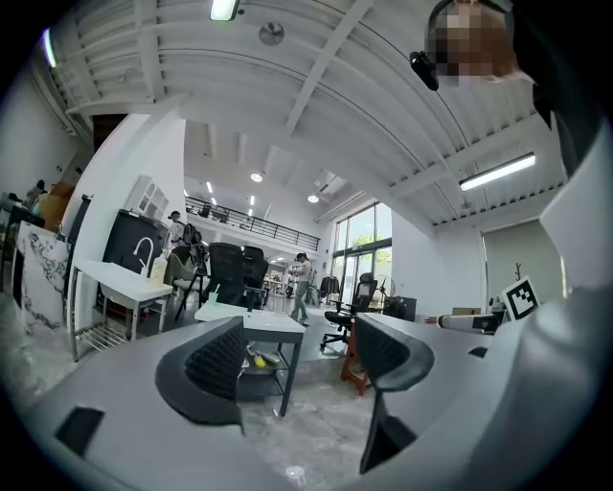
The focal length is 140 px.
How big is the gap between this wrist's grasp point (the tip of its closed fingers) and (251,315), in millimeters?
1038

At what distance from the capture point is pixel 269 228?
22.337 ft

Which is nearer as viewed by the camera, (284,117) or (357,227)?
(284,117)

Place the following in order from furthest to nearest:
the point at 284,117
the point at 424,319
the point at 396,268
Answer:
the point at 396,268 → the point at 424,319 → the point at 284,117

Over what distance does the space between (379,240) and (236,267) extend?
474.2cm

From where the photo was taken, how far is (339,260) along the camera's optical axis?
644.9cm

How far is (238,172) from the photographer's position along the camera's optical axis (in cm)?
621.1

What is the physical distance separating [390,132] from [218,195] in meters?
7.268

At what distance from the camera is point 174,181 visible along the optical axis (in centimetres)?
262.5

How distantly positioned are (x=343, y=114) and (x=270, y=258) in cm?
639.3

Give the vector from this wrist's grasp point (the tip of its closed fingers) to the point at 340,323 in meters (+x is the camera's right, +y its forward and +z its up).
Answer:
(0.495, 1.637, -0.967)

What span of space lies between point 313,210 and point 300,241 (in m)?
1.871

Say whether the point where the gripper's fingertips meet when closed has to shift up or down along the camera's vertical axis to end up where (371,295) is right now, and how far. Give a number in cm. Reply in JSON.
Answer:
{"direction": "down", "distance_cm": 61.1}

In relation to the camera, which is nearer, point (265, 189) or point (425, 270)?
point (425, 270)

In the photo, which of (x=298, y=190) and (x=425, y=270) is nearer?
(x=425, y=270)

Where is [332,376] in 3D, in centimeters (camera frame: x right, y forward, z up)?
(35.1, 131.8, -149.9)

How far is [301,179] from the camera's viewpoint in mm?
6224

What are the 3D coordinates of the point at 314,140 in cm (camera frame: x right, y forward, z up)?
(15.4, 157.3, 132.6)

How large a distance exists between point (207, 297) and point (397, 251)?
14.454 ft

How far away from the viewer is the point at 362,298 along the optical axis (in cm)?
193.6

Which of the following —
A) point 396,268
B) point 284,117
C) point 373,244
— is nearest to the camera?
point 284,117

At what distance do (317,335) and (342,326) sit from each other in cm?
60.5

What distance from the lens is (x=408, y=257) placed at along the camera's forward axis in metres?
3.349

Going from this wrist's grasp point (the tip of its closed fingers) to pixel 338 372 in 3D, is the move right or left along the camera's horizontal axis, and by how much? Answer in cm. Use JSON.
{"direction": "right", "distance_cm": 41.9}

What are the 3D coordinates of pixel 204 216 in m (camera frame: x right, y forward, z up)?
(-4.508, 5.877, 1.392)

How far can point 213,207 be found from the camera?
6.160 meters

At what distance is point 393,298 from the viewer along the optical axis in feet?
8.989
